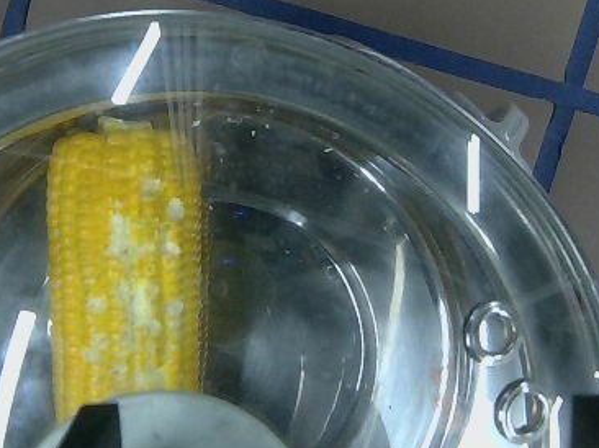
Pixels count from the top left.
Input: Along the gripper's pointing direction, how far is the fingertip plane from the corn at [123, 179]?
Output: 6.3 cm from the fingertips.
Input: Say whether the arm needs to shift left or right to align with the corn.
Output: Left, I think.
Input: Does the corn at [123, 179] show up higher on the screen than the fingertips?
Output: Yes.
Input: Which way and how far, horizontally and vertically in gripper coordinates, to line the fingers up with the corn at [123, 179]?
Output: It's 5.8 cm to the left and 4.0 cm up.
